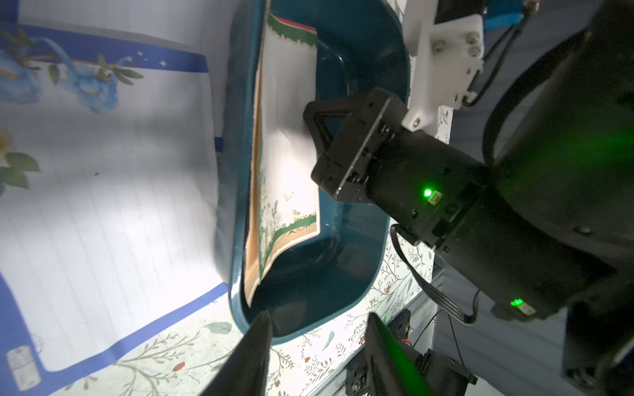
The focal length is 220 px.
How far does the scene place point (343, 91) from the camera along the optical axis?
0.231 meters

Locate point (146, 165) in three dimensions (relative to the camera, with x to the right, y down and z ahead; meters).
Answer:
(-0.100, -0.018, 0.131)

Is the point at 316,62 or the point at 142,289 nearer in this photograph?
the point at 142,289

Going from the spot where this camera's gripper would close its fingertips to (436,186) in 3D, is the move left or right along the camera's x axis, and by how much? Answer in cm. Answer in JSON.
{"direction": "right", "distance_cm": 6.5}

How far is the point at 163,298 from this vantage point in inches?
6.02

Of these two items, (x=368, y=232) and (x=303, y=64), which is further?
(x=368, y=232)

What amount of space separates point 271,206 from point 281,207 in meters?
0.017

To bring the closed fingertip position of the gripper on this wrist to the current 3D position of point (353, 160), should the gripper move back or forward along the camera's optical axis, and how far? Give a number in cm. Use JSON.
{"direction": "forward", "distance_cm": 2.8}

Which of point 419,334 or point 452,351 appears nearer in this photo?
point 419,334

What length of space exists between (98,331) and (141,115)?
4.78 inches

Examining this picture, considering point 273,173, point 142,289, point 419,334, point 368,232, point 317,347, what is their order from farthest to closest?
point 419,334 → point 317,347 → point 368,232 → point 273,173 → point 142,289

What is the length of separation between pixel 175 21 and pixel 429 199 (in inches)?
6.83

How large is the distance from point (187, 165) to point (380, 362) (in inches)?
5.82

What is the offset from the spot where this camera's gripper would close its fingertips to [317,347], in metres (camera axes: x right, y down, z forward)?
(0.001, 0.133, 0.194)

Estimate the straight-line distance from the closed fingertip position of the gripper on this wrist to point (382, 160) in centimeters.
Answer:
9.5

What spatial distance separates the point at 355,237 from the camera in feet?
0.841

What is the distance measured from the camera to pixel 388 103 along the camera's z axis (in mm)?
118

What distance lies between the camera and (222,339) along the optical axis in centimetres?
19.4

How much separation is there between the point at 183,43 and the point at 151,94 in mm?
36

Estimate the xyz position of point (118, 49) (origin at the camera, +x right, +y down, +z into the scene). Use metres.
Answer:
(-0.103, -0.072, 0.115)

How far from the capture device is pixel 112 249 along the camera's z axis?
129mm

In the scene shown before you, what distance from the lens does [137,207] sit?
13.2cm

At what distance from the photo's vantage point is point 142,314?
0.481ft

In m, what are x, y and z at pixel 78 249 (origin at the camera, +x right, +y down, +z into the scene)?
(-0.129, 0.026, 0.120)

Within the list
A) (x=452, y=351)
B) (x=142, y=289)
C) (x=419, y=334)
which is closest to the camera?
(x=142, y=289)

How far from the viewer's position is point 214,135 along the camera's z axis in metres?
0.157
